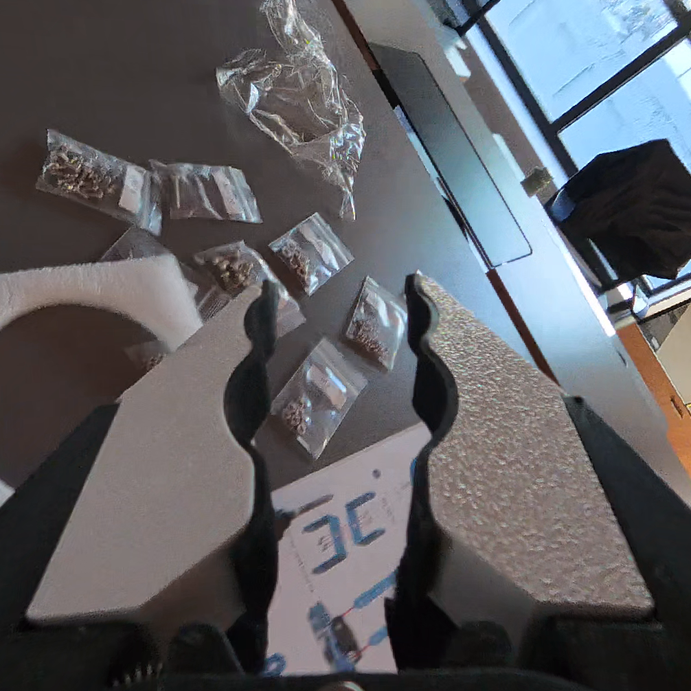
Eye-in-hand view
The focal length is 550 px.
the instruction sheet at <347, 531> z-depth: 0.30 meters
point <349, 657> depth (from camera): 0.26 meters
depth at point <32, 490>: 0.08 meters
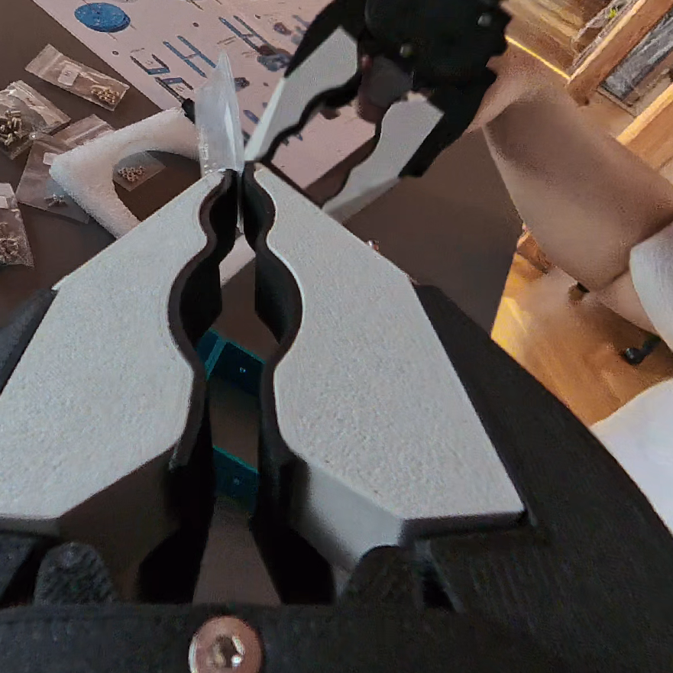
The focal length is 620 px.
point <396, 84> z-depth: 0.34 meters
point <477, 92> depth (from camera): 0.32 meters
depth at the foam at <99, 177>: 0.32 meters
